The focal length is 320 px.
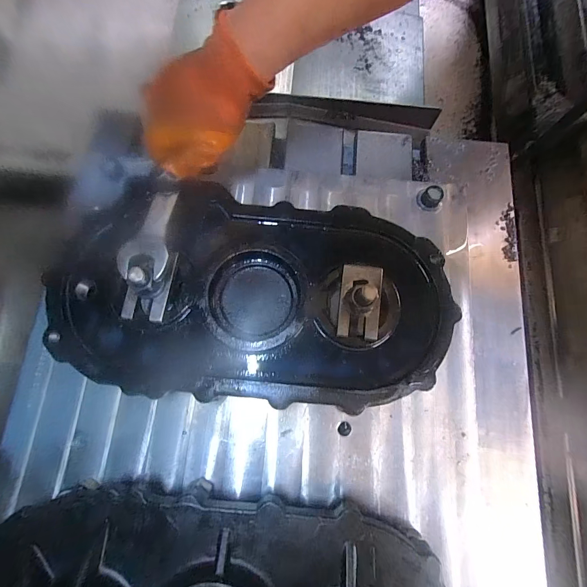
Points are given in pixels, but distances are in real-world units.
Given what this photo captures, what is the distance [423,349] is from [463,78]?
1.117m

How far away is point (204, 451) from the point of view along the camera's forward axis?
33.8cm

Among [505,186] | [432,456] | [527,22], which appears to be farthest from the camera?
[527,22]

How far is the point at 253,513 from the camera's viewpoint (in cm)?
28.1

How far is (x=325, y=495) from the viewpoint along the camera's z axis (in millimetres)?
321

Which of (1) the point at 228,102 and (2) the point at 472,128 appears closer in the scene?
(1) the point at 228,102

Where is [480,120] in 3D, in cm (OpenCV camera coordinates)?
(59.0, -54.4, 101.8)

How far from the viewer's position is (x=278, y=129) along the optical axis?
0.590 meters

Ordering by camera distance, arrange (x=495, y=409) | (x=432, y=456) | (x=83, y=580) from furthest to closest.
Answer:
(x=495, y=409) > (x=432, y=456) > (x=83, y=580)

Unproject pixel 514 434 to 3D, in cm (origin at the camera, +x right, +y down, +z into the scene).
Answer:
(25.3, 16.2, 37.1)

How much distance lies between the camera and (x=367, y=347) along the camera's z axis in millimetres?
324

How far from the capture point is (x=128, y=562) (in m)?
0.268

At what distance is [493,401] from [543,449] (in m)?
0.409

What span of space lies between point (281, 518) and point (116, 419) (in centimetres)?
20.8

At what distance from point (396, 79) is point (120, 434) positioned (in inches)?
29.97

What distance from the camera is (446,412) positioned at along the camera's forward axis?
34.8 cm

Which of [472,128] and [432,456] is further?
[472,128]

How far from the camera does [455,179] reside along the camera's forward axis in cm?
44.7

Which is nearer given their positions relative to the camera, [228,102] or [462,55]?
[228,102]

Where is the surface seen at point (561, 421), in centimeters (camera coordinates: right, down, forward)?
(49.2, 23.6, 59.5)

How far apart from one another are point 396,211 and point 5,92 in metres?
1.542

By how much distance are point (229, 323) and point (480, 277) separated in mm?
334

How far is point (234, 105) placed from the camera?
0.287 m
